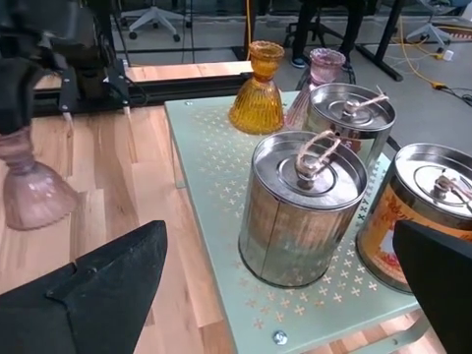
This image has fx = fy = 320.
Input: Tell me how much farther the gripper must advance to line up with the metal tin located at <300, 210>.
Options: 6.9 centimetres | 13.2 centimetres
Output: 6.9 centimetres
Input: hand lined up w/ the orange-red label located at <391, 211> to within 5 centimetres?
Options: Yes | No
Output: No
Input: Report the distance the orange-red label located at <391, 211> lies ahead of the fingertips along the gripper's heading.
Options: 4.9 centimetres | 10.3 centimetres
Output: 10.3 centimetres
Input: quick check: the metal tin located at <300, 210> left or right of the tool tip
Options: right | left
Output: right
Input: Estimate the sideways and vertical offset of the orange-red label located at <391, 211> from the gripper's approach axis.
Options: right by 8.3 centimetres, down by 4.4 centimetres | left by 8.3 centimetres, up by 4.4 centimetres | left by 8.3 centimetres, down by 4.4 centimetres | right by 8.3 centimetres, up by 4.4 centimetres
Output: right by 8.3 centimetres, down by 4.4 centimetres
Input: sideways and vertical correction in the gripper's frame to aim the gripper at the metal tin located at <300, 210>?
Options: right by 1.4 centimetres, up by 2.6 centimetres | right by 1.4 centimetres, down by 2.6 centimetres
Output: right by 1.4 centimetres, down by 2.6 centimetres
